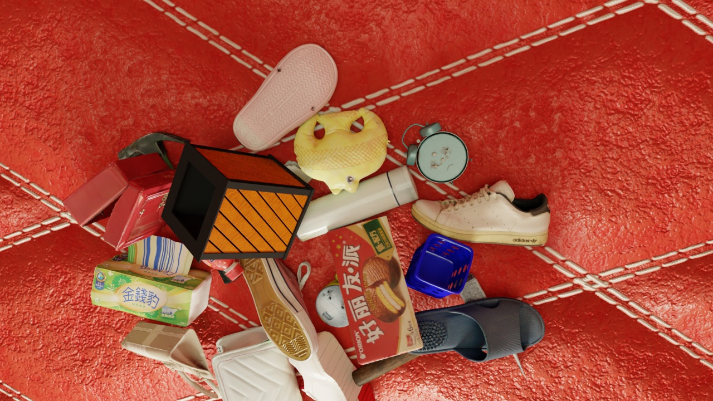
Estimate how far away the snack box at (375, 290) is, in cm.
89.3
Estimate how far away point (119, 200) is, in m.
0.816
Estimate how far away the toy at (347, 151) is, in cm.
89.4
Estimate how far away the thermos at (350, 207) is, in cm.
91.8
